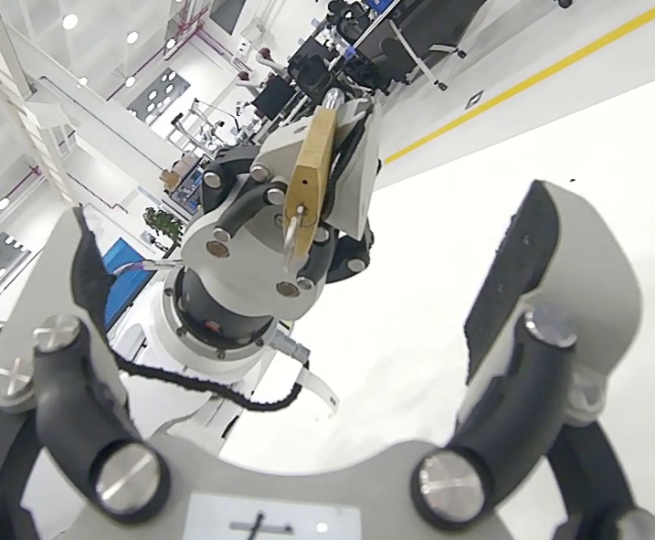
### the depth at the point at (184, 57)? Round it. Don't use digits.
seventeen feet

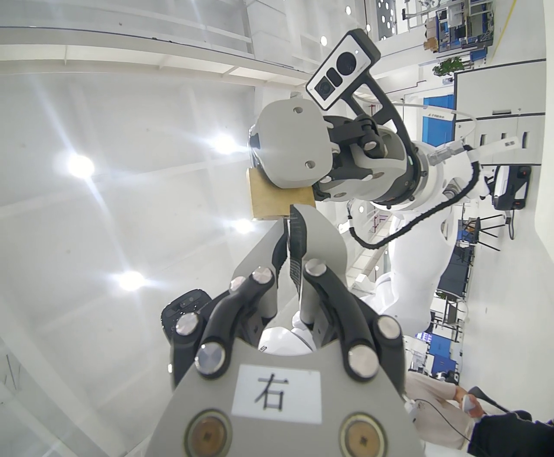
### the depth at the point at (460, 168)? Round it. Don't use digits.
one foot

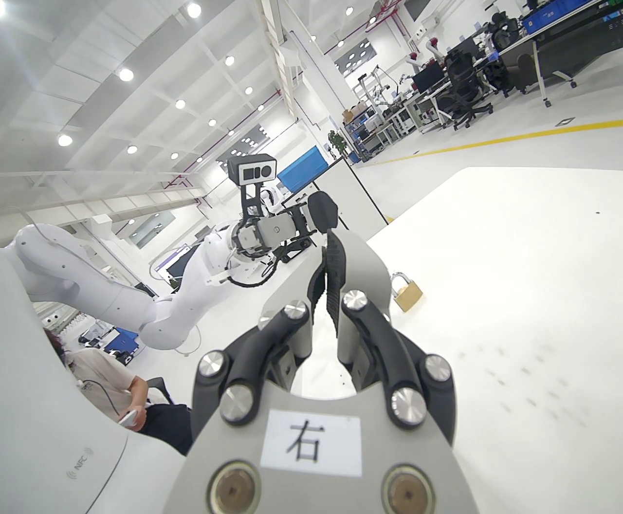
### the depth at the point at (316, 58)? Round it. Don't use digits.
fourteen feet

